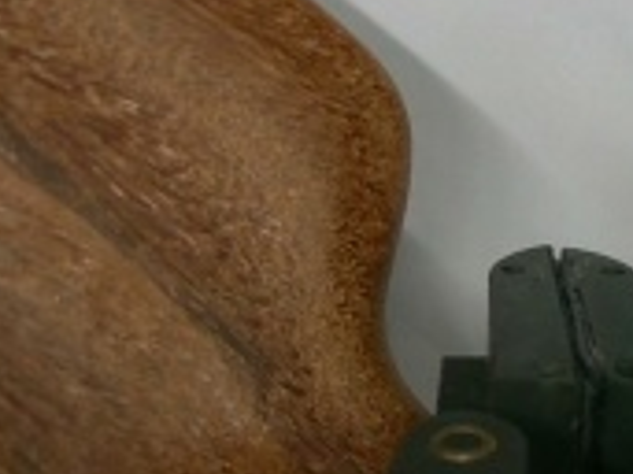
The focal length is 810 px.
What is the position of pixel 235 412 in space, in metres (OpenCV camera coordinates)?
(-0.010, 0.022, 0.104)

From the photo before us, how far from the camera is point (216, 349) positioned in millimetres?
108

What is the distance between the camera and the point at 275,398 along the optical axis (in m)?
0.103

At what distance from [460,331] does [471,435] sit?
4.2 centimetres

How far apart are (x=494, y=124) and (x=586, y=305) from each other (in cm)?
5.3

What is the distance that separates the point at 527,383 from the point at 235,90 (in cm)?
6.6

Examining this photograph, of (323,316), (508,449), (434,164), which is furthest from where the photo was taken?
(434,164)

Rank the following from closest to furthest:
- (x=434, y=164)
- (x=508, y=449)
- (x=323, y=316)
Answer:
(x=508, y=449)
(x=323, y=316)
(x=434, y=164)

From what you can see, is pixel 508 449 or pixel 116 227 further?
pixel 116 227

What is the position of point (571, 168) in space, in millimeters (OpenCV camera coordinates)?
(41, -11, 123)

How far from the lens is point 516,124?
5.04 inches

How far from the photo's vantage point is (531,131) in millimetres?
127

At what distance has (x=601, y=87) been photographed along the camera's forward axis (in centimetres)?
12.5

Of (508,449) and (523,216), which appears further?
(523,216)

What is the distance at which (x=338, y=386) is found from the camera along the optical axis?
0.332 feet

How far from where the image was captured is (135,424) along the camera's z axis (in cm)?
10.7

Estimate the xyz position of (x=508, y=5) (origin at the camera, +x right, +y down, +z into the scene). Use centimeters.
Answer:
(3.3, -3.9, 13.4)

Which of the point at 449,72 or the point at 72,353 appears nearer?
the point at 72,353

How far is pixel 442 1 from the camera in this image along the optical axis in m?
0.138

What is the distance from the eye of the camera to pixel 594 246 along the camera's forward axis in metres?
0.119

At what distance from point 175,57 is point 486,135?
0.048 metres

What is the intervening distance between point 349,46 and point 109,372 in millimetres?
56
